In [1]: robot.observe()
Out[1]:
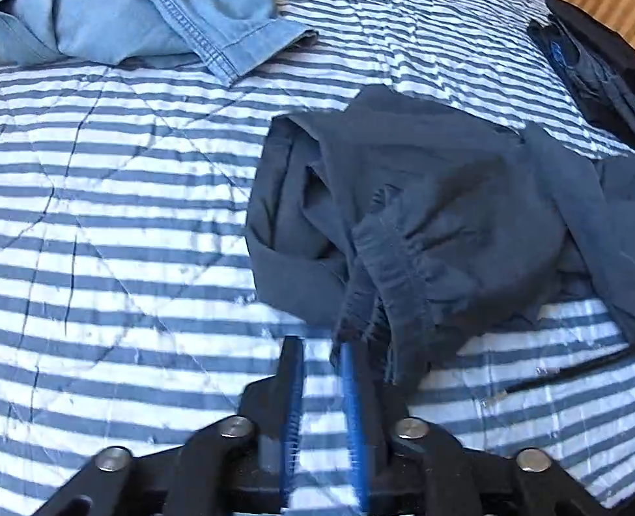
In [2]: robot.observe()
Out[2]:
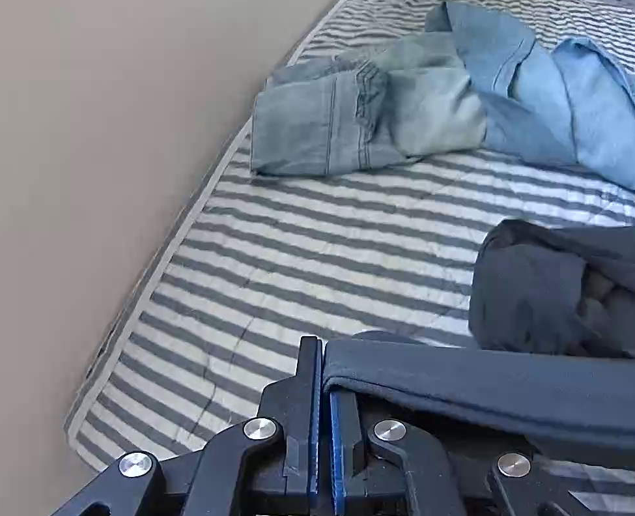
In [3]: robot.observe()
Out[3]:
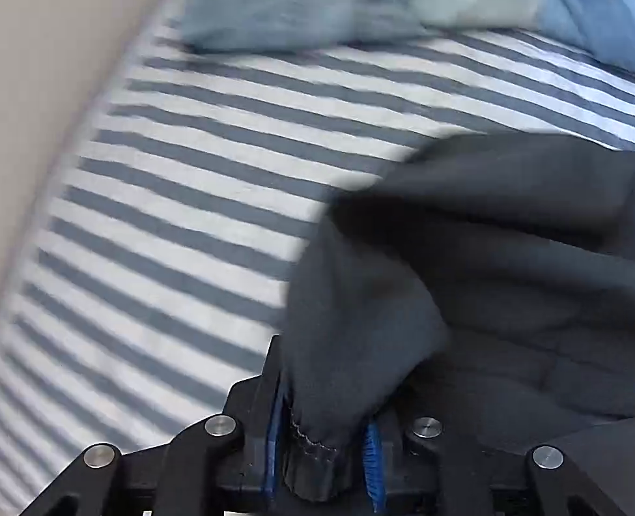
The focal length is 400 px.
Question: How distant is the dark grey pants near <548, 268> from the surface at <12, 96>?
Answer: 35.1 cm

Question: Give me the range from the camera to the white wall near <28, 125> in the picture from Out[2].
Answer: 28.4 cm

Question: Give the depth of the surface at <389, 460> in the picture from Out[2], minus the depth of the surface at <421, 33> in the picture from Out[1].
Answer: -36.1 cm

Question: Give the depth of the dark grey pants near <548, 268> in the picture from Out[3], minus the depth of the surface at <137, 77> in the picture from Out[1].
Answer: -15.3 cm

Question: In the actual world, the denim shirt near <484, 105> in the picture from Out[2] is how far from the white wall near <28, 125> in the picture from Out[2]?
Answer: 46.7 cm

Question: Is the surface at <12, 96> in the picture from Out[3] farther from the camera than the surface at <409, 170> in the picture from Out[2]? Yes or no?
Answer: No

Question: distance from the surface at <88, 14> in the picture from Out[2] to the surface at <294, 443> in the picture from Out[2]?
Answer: 42.5 cm

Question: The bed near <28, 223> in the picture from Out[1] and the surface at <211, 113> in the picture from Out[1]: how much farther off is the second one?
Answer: 7.5 cm

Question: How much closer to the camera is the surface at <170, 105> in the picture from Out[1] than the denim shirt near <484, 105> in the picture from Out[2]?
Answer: 10.3 cm

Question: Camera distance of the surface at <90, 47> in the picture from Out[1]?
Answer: 30.2 cm

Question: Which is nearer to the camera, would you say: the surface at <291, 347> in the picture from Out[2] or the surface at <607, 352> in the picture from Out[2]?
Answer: The surface at <607, 352> in the picture from Out[2]

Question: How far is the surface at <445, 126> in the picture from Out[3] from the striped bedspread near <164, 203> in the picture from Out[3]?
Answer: 17.6 cm

